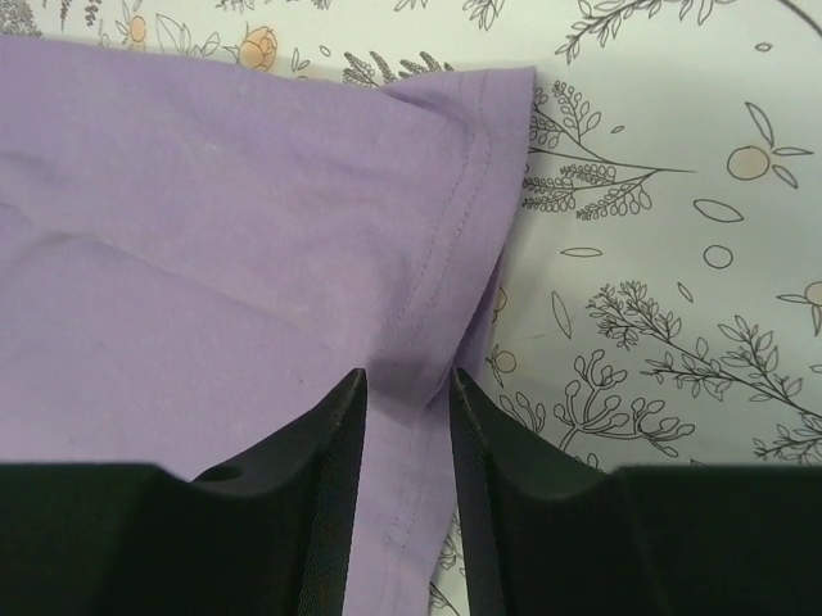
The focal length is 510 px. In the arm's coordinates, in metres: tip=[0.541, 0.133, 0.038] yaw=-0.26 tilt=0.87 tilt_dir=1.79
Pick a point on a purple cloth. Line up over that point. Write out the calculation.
Purple cloth: at (229, 236)
Spot straight below the gripper: (428, 368)
Gap right in the image ~ -0.087 m
Gap up in the image ~ 0.043 m
Image right, in the arm's axes = (cos(yaw), sin(yaw)) = (cos(-0.26), sin(-0.26)) = (0.966, -0.257)
Image up, in the arm's axes = (-sin(yaw), cos(yaw)) = (0.257, 0.966)
Move = gap right * image right + gap up * image up = -0.087 * (0.966, -0.257) + 0.043 * (0.257, 0.966) = (-0.073, 0.064) m
Goal = tip + move = (0.541, 0.133) + (-0.073, 0.064) = (0.468, 0.197) m
Distance to move = sqrt((-0.073)**2 + 0.064**2) = 0.097 m
Lined up before moving (within 0.02 m)? 0.097 >= 0.02, so no
